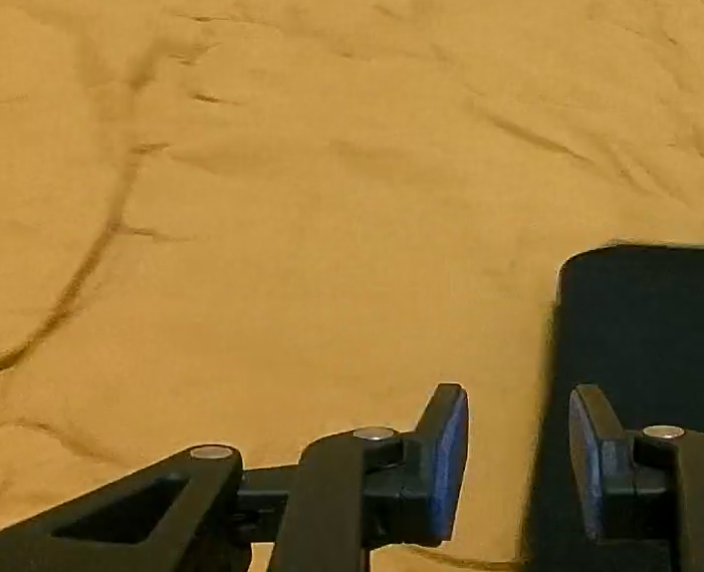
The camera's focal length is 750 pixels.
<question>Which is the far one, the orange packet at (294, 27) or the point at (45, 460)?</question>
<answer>Not in the image</answer>
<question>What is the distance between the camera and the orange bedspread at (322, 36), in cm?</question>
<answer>51.6</answer>
